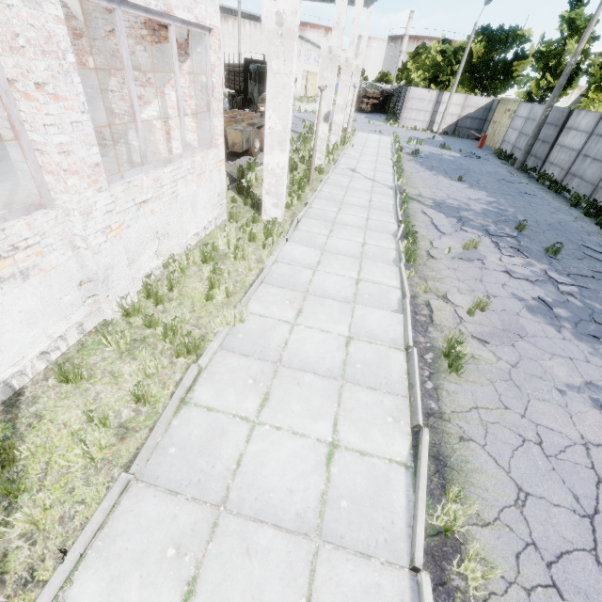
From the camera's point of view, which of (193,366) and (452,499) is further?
(193,366)

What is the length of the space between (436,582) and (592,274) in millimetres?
9428

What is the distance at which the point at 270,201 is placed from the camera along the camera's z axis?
8.68m

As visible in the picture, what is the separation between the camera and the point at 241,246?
690cm

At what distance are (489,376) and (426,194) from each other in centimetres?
1045

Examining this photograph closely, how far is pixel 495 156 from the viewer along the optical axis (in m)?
24.2

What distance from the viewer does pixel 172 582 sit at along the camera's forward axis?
2.59m

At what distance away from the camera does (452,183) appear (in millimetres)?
15281

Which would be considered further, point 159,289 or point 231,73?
point 231,73

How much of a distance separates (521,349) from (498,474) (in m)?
2.83

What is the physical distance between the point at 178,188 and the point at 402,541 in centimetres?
666

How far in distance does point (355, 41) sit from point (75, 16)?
47.8ft

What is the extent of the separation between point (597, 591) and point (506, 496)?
917mm

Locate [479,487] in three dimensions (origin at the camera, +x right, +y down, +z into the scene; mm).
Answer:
(2080, 2178, 3512)

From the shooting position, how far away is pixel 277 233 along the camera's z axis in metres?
7.99

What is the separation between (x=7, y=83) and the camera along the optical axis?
3.09 meters

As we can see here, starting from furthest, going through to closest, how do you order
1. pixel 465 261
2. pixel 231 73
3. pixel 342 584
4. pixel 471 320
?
pixel 231 73 → pixel 465 261 → pixel 471 320 → pixel 342 584

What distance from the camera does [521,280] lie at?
305 inches

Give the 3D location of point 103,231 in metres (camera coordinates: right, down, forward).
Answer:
(-2.83, -0.99, 4.32)

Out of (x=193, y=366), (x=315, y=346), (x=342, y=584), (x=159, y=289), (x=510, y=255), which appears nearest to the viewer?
(x=342, y=584)

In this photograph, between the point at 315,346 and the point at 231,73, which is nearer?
the point at 315,346

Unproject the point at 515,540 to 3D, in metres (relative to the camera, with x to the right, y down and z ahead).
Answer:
(2.24, 2.49, 3.13)

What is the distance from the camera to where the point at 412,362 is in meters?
4.84
